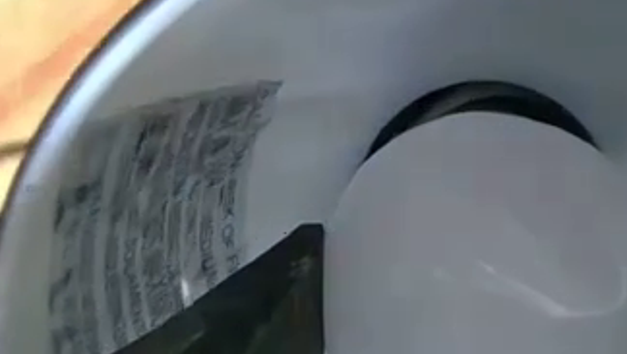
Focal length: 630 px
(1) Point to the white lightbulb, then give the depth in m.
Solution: <490, 283>, 0.09 m
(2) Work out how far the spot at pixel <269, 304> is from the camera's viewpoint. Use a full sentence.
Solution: The spot at pixel <269, 304> sits 0.08 m from the camera.
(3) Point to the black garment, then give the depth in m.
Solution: I can't find the black garment in this picture.
